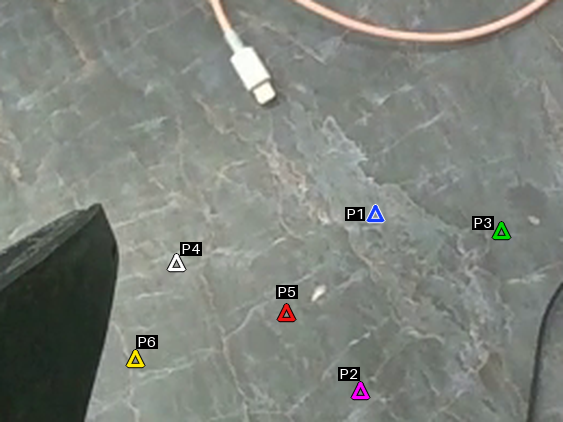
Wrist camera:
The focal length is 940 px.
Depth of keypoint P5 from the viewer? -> 30.2 centimeters.
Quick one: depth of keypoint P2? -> 29.3 centimeters.
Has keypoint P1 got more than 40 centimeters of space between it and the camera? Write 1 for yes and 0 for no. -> 0
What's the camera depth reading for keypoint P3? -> 30.5 centimeters.
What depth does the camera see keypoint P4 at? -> 30.9 centimeters.
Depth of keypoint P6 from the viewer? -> 30.1 centimeters.
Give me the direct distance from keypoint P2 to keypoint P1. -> 5.7 centimeters.
